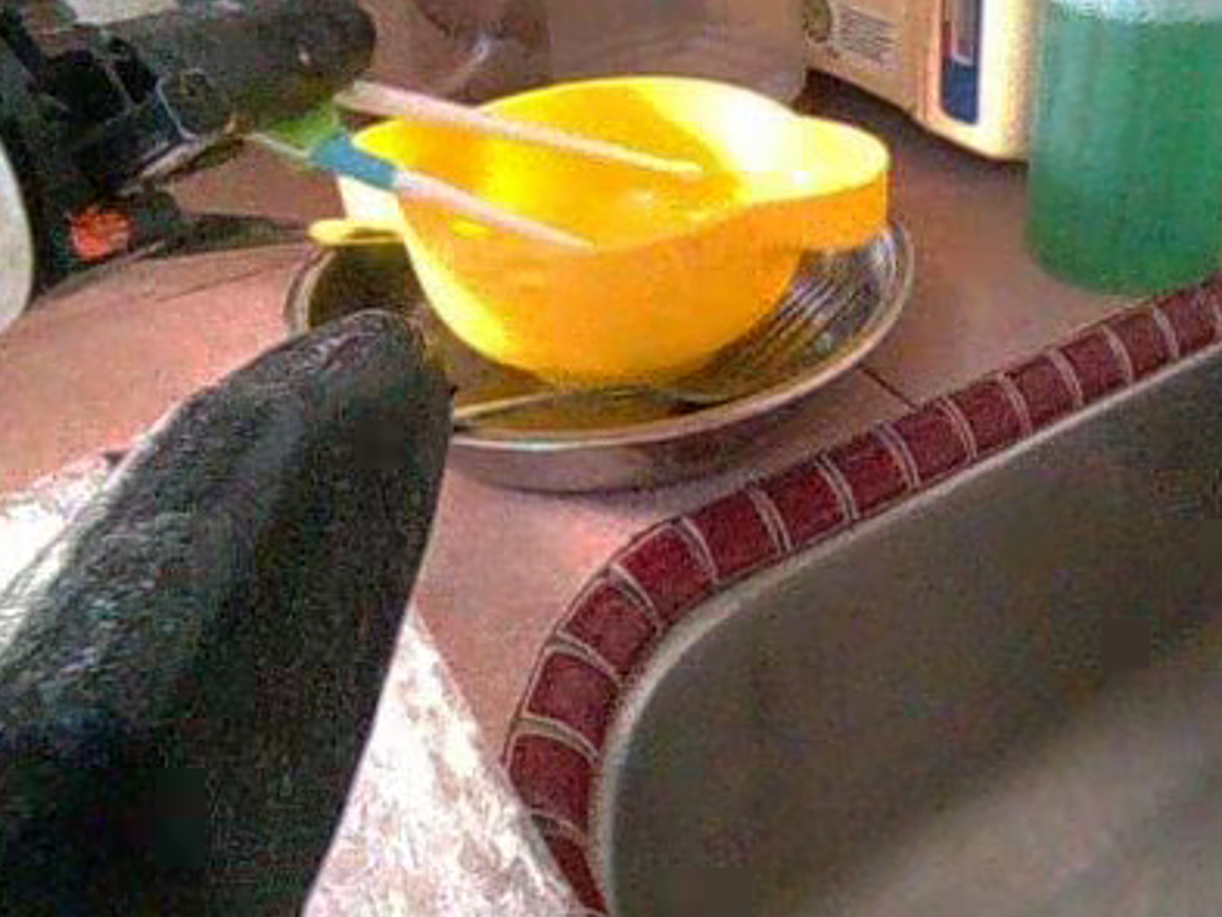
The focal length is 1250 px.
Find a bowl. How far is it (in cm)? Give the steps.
Location: (694, 259)
Edge pixels: (417, 274), (887, 171)
Size in the image = sqrt((887 - 417)^2 + (274 - 171)^2) = 481 px
Physical size: about 11.6 cm
Distance from the camera = focal length * physical size / size in the image = 1250 * 11.6 / 481 = 30.1 cm
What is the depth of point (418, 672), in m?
0.23
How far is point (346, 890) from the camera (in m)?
0.19
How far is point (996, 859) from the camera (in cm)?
36.2
